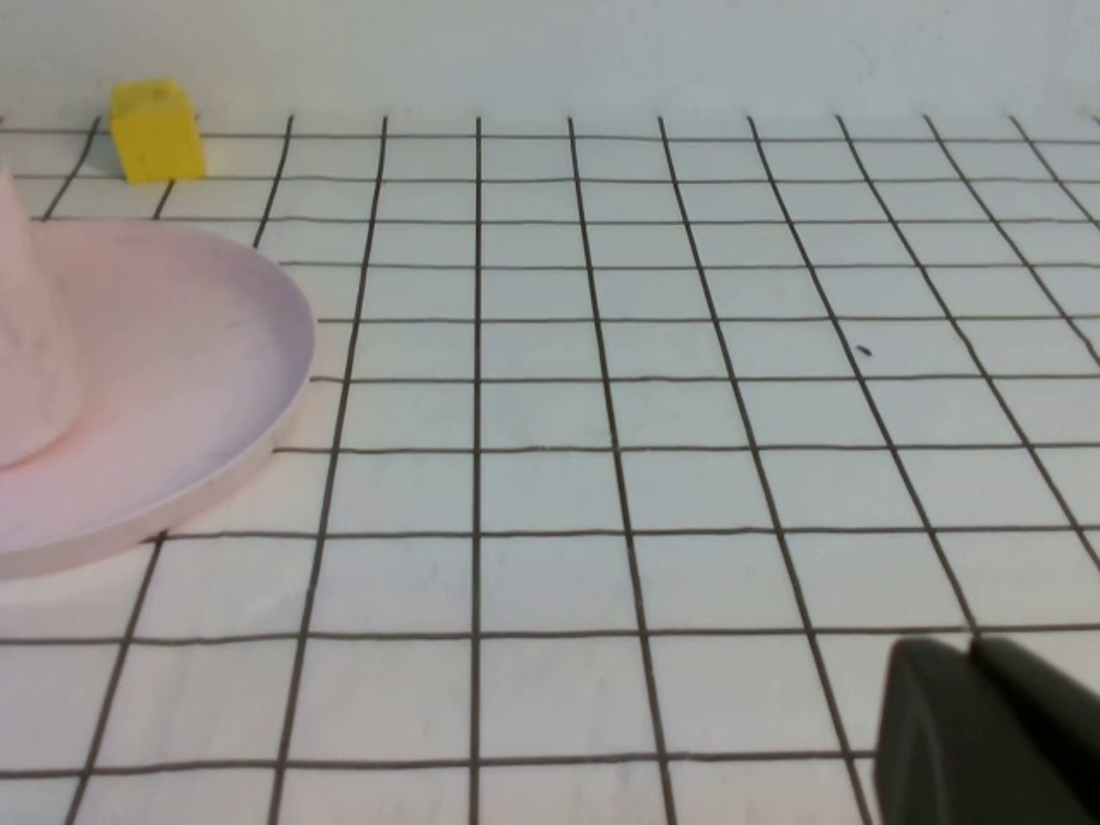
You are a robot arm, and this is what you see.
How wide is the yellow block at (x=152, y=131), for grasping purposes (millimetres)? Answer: around 40 millimetres
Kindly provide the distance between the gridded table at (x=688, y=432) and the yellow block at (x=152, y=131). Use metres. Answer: around 0.307 metres
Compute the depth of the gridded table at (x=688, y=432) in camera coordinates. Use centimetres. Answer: around 40.7 centimetres
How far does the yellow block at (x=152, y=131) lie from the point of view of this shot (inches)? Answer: around 20.2 inches
